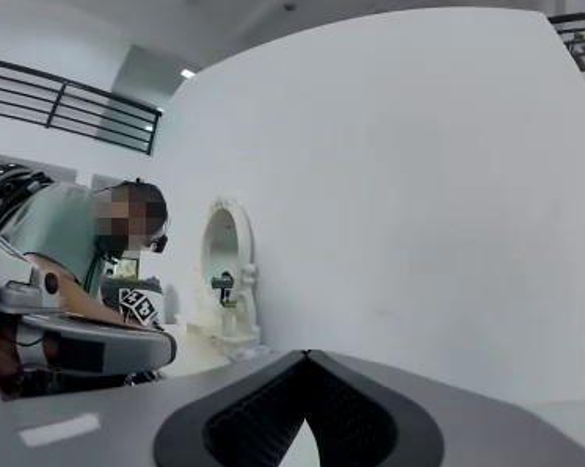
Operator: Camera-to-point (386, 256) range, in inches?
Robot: 28.6
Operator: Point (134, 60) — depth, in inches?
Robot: 133.5
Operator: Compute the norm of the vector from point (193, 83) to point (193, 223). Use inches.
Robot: 72.3
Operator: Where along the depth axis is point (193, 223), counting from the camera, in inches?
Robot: 69.6
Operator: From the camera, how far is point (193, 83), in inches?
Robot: 95.9
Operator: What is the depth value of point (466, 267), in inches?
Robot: 21.8
